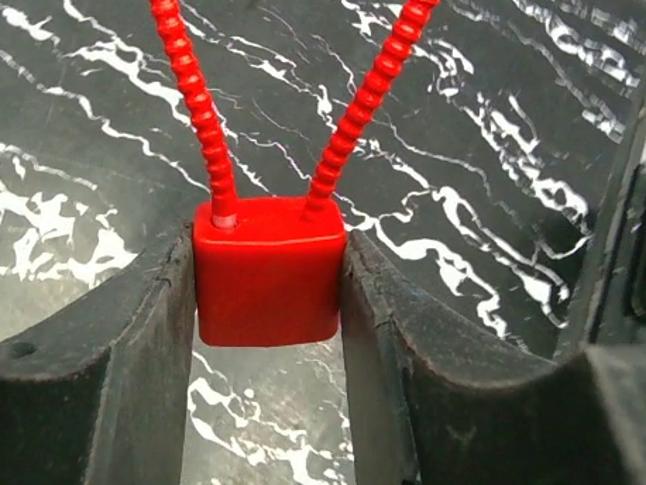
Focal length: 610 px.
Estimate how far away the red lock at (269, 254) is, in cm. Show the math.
Real span ≈ 3.4 cm
Edges: (269, 198), (269, 346)
Apparent span = 346 - 198 = 148 px
Depth = focal length × real span / apparent span = 610 × 3.4 / 148 = 14.0 cm
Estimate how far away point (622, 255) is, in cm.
41.0
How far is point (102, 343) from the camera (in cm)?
7.7
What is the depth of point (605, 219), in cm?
42.4
